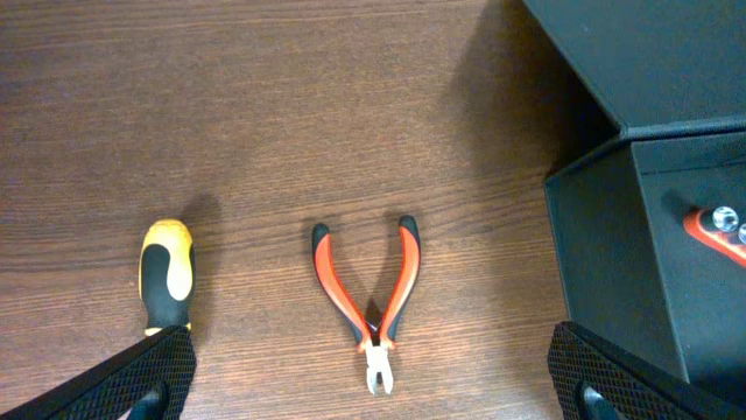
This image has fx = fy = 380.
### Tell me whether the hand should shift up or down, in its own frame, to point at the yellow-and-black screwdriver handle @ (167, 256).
down

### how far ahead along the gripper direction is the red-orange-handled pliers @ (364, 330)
~4.0 inches

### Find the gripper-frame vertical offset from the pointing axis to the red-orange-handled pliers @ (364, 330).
down 3.7 inches

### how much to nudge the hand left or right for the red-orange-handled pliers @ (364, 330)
left 0.2 inches

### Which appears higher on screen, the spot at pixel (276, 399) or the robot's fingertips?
the robot's fingertips

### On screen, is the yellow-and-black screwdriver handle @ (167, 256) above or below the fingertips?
above

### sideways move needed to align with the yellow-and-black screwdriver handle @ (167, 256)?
left 4.6 inches

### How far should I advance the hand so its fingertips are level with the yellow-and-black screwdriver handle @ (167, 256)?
~4.4 inches

